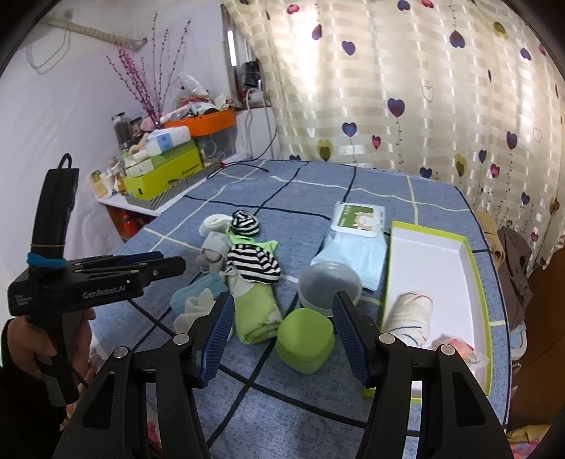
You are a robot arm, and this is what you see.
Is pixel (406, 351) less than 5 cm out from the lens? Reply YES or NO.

NO

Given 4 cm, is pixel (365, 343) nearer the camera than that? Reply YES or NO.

NO

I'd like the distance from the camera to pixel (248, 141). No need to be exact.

86 cm

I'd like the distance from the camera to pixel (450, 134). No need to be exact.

47 cm

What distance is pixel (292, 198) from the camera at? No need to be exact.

50 cm

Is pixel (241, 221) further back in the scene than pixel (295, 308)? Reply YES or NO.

YES

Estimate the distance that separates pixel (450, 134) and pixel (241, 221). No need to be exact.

68 cm

